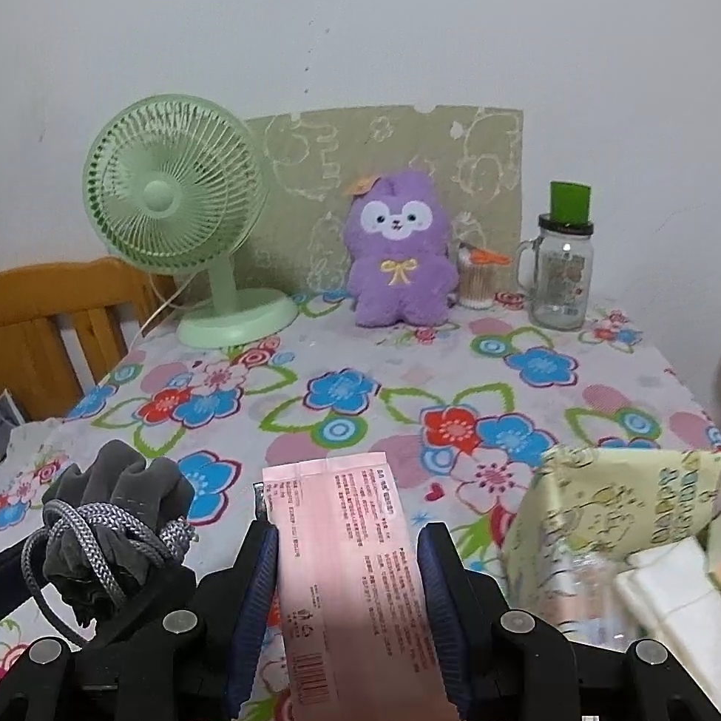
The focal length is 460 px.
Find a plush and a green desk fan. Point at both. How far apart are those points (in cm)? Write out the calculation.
Plush: pixel (402, 276), depth ≈ 53.1 cm
Green desk fan: pixel (176, 189), depth ≈ 40.5 cm
Offset in the image plane ≈ 25.2 cm
Depth offset = 53.1 - 40.5 = 12.6 cm
Distance = √(offset in the image plane² + depth offset²) = √(25.2² + 12.6²) = 28.2 cm
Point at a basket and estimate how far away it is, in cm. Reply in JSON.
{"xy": [616, 503], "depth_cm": 21.0}
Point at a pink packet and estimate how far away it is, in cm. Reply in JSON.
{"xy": [365, 677], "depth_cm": 9.8}
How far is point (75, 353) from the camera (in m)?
0.808
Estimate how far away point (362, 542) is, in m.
0.120
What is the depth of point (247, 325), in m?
0.567
